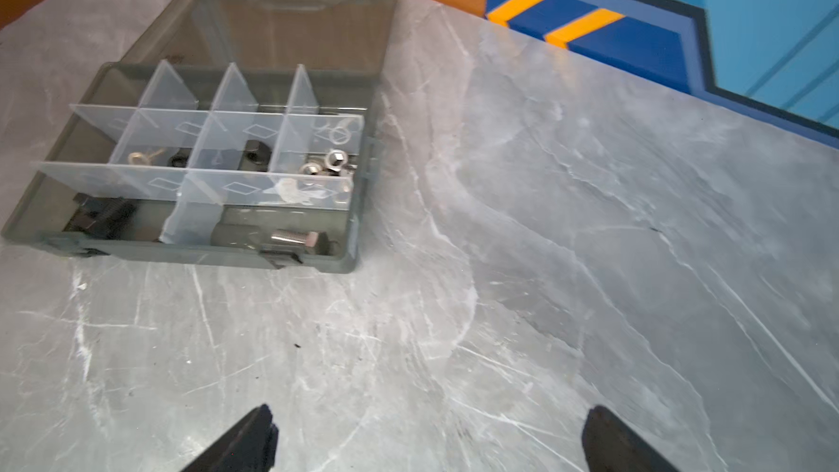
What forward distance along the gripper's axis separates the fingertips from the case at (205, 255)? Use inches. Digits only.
7
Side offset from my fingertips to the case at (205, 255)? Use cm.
19 to the left
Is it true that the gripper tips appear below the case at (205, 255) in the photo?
yes
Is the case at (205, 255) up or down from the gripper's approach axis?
down
